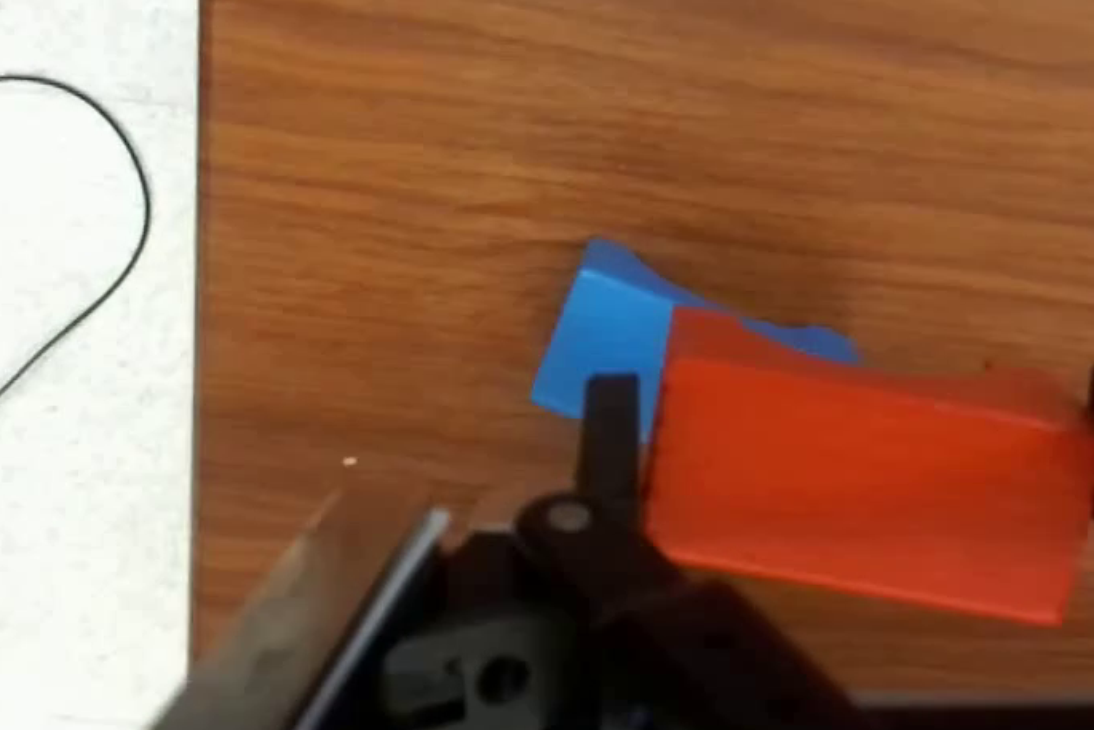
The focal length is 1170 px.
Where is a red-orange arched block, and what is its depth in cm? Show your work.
Pixel: (880, 484)
Edge pixels: (851, 590), (890, 376)
Size in pixels = sqrt((890 - 851)^2 + (590 - 376)^2) = 218 px
True size: about 3.0 cm
Depth = focal length * true size / size in pixels = 1170 * 3.0 / 218 = 16.1 cm
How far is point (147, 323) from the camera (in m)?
1.083
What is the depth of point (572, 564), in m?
0.111
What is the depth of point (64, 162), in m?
1.050
